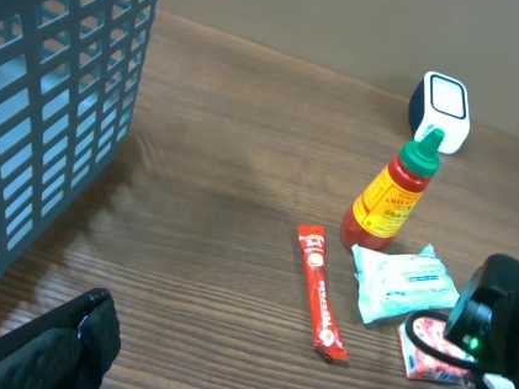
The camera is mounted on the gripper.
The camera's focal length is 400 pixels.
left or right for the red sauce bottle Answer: right
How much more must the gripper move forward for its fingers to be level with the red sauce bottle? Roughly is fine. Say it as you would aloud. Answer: thirty centimetres
